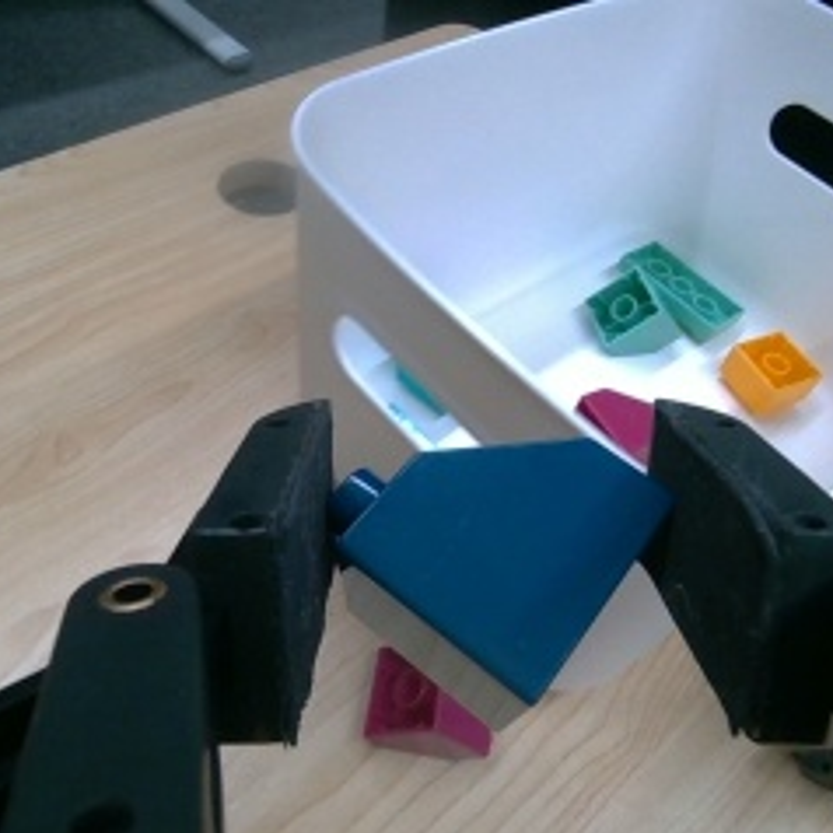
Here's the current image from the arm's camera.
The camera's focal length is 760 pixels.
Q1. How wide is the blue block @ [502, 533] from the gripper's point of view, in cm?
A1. 2.8 centimetres

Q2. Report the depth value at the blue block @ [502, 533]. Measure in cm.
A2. 9.1 centimetres

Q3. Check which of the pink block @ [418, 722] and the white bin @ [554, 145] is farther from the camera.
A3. The white bin

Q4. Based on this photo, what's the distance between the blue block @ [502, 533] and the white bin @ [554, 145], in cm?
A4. 27.9 centimetres

